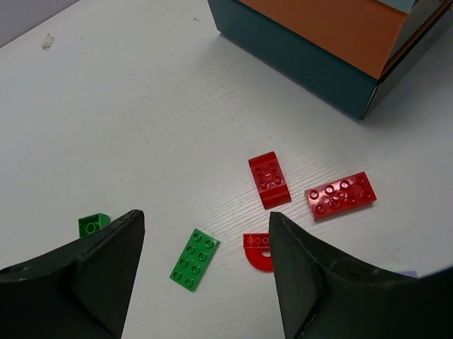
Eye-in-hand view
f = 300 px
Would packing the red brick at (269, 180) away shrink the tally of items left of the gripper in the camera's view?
no

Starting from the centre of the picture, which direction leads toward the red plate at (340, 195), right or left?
right

